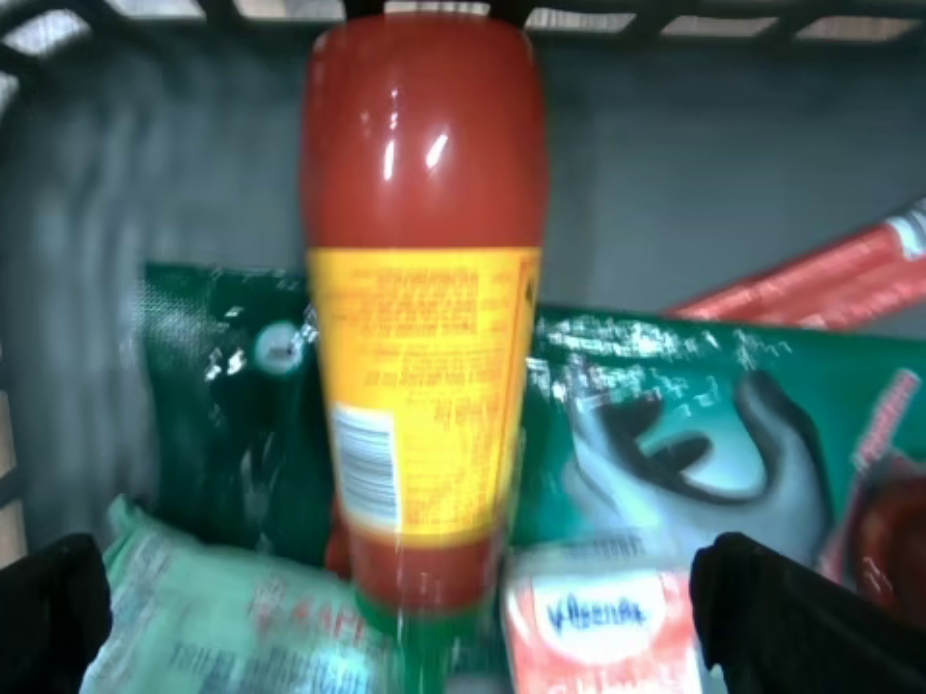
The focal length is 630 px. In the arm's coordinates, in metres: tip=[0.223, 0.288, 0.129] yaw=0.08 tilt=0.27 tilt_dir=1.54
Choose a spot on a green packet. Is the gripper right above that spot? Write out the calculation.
Green packet: at (236, 619)
Where the gripper would land: (399, 444)
Error right in the image ≈ -0.048 m
Error up in the image ≈ -0.066 m
Image right, in the arm's axes = (cos(yaw), sin(yaw)) = (cos(0.08), sin(0.08)) = (0.997, 0.080)
Image up, in the arm's axes = (-sin(yaw), cos(yaw)) = (-0.080, 0.997)
Move = error right × image right + error up × image up = -0.048 × (0.997, 0.080) + (-0.066) × (-0.080, 0.997) = (-0.043, -0.070) m
New position = tip + move = (0.223, 0.288) + (-0.043, -0.070) = (0.180, 0.218) m
Distance to move = √((-0.043)² + (-0.070)²) = 0.082 m
Lined up (within 0.02 m)? 0.082 ≥ 0.02, so no
